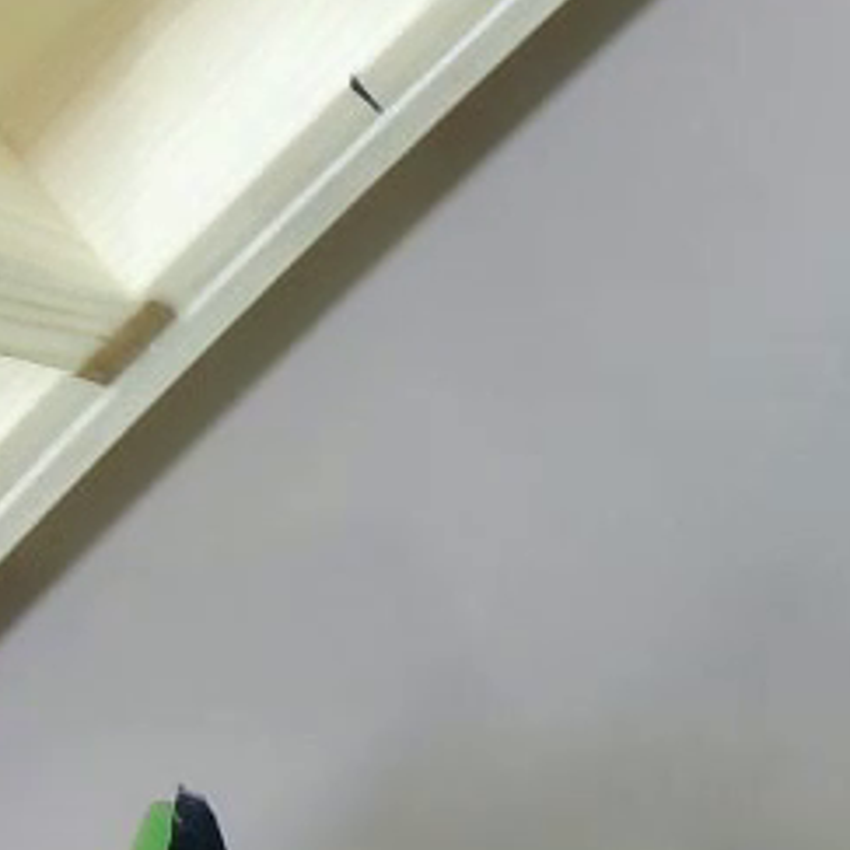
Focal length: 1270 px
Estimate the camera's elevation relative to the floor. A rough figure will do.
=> The camera is at 26 cm.
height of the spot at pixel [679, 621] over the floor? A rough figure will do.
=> It's 0 cm up.
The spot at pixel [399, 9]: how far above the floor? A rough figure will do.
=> Its height is 7 cm.
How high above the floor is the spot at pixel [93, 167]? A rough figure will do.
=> It's 7 cm up.
